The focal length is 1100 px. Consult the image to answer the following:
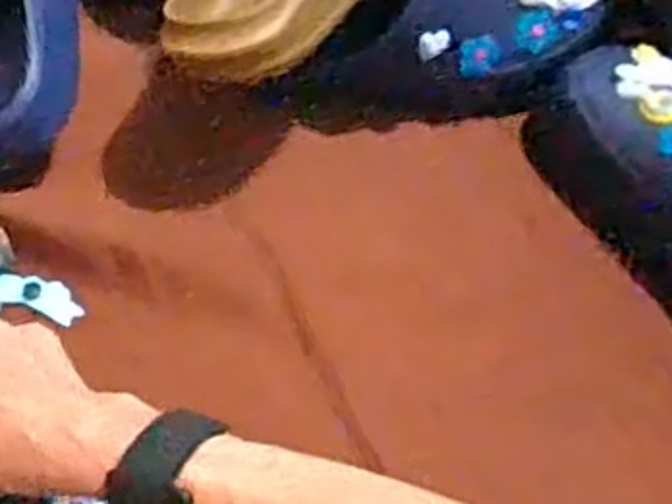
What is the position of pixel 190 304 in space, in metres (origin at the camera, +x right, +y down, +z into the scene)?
(-0.086, 0.031, 0.639)

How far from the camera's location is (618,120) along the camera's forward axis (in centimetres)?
69.5

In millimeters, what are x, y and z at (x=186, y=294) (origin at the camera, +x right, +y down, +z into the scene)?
(-89, 25, 645)

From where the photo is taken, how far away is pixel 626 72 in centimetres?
70.9

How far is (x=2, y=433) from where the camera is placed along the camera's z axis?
420mm

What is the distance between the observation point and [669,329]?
66.9 cm

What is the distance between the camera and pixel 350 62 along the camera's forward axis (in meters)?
0.707

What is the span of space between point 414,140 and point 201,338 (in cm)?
20.1

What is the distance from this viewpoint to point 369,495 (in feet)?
1.284

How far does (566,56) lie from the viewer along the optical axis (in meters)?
0.727

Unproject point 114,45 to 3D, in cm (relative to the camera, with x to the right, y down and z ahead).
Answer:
(-14.8, -13.8, 72.1)

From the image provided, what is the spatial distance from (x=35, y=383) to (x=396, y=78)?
1.161 ft

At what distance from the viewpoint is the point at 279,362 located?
60.9cm

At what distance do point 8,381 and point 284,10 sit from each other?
0.901ft

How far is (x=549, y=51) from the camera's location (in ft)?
2.388

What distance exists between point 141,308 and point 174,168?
4.24 inches
